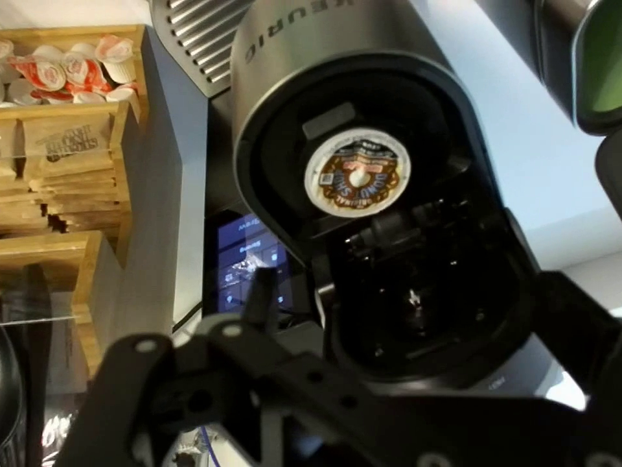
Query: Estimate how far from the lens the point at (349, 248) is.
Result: 27.6 centimeters
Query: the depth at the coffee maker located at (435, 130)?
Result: 22.9 centimeters
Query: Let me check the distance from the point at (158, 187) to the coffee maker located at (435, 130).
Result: 28.8 centimeters
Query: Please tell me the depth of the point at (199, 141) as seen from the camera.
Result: 56.1 centimeters
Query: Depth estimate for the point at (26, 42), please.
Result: 44.4 centimeters
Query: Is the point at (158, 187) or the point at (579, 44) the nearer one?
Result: the point at (579, 44)
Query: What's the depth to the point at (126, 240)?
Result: 32.9 centimeters
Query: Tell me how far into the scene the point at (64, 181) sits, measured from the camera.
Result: 35.6 centimeters
